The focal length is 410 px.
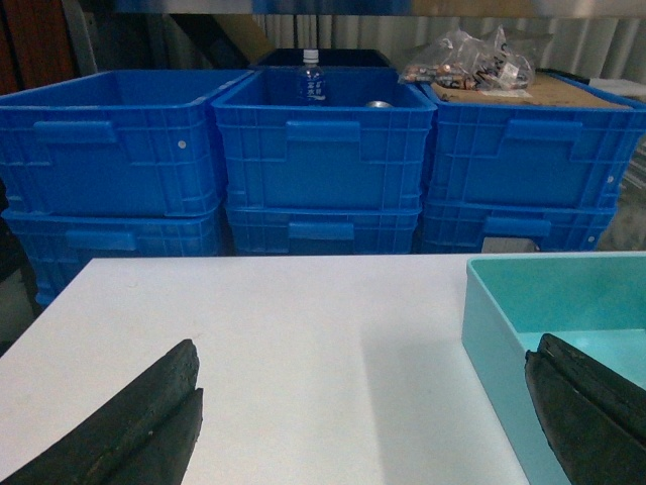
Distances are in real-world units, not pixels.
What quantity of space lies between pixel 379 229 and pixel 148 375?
583 millimetres

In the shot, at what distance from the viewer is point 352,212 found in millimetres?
637

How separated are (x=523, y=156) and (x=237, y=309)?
0.478 meters

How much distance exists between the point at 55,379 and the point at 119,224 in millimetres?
255

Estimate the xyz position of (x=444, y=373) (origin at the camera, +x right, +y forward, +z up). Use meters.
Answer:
(0.114, 0.416, -0.123)

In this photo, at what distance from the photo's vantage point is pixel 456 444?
348mm

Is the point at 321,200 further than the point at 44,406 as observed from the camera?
Yes

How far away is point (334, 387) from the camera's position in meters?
0.402

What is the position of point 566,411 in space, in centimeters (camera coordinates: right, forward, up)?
(4.9, 8.6, -3.4)

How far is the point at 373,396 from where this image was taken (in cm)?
39.3

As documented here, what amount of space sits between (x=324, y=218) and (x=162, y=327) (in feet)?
0.933

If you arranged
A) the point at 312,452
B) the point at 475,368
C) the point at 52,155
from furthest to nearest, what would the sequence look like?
1. the point at 52,155
2. the point at 475,368
3. the point at 312,452

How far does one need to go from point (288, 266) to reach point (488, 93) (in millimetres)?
496

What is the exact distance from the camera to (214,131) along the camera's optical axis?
59.6 cm

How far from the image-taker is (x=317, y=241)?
658 millimetres

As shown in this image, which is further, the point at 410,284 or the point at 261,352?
the point at 410,284

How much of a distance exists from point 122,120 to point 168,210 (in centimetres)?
13.2

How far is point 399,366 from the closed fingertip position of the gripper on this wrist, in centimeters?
34.5

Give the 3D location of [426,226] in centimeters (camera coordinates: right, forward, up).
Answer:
(15.9, 69.8, 4.4)

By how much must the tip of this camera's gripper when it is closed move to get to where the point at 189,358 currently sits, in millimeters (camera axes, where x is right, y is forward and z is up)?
(-43, -4, -2)

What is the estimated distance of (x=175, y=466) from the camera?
0.092 meters

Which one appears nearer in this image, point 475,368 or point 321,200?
point 475,368

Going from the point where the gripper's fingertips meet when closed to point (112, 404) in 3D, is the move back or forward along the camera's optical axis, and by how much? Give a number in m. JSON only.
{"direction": "back", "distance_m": 0.022}

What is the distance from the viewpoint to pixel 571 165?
62.9 cm

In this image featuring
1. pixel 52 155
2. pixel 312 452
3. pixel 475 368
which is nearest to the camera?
pixel 312 452

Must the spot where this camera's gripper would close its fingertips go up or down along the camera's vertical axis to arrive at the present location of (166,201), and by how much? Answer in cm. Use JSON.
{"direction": "up", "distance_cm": 9.6}

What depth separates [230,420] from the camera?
36.8 cm
